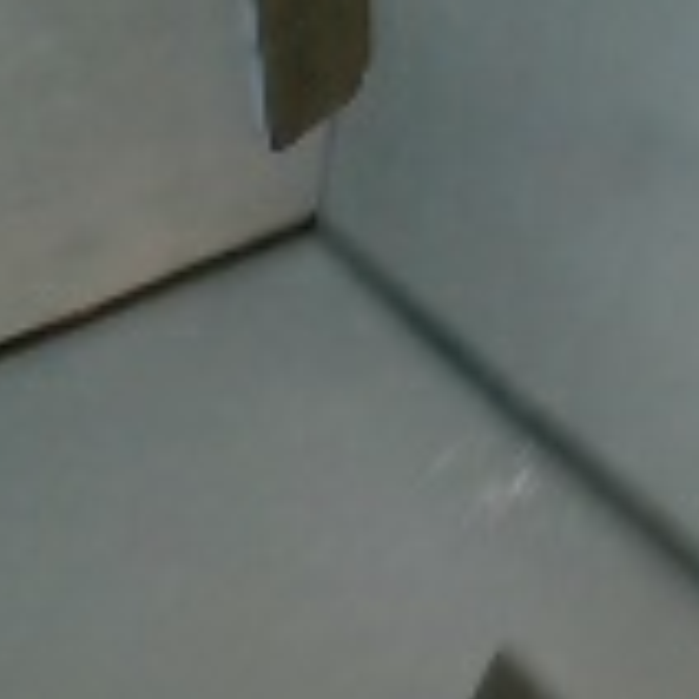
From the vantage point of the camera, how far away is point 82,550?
397 millimetres

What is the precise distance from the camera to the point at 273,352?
1.627 feet

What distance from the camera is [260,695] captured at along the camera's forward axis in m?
0.357

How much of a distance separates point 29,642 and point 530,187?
0.909 ft

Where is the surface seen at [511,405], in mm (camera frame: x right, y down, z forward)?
(76, 20, 478)

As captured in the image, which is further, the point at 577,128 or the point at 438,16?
the point at 438,16

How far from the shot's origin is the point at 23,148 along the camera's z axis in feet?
1.591

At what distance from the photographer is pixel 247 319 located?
0.512 meters

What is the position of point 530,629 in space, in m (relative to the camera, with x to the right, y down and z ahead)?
(0.070, 0.081, 0.388)

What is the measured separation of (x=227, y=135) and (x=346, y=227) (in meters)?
0.069

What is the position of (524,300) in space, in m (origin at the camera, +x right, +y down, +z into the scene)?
(0.083, -0.017, 0.485)

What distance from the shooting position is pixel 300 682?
0.362m

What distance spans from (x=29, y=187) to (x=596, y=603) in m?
0.285

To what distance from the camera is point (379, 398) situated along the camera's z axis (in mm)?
478

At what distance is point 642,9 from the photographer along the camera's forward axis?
1.642 ft

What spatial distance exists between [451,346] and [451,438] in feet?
0.162

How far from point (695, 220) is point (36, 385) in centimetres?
29.4

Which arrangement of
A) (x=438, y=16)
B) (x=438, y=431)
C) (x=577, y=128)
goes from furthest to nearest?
1. (x=438, y=16)
2. (x=577, y=128)
3. (x=438, y=431)

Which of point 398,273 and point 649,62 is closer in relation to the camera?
point 649,62

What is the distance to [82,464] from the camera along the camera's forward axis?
1.413 ft

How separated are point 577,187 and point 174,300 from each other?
197mm

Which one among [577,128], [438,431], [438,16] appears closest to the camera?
[438,431]
